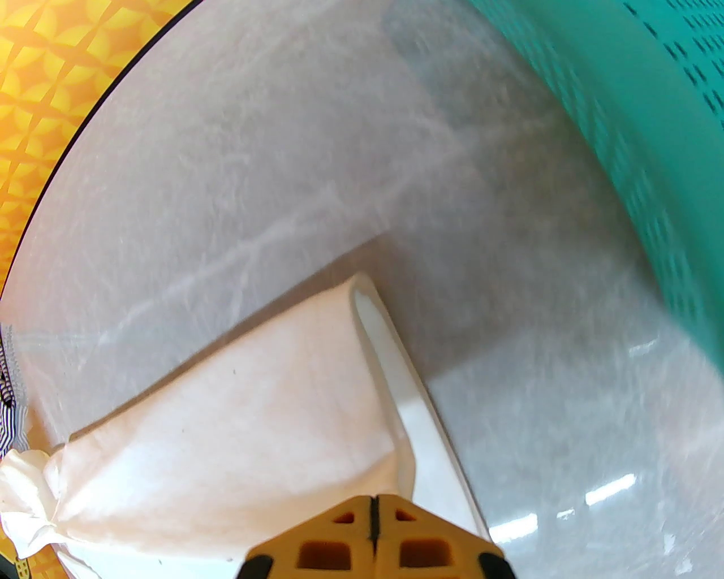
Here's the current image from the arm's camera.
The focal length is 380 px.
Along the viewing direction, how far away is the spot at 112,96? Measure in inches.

9.2 inches

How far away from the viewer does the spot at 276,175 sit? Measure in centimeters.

16.3 centimeters

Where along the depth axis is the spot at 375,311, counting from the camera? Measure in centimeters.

14.6 centimeters

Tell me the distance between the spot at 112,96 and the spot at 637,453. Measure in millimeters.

428 millimeters

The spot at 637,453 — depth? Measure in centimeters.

10.5 centimeters

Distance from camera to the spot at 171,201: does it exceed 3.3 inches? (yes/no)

yes

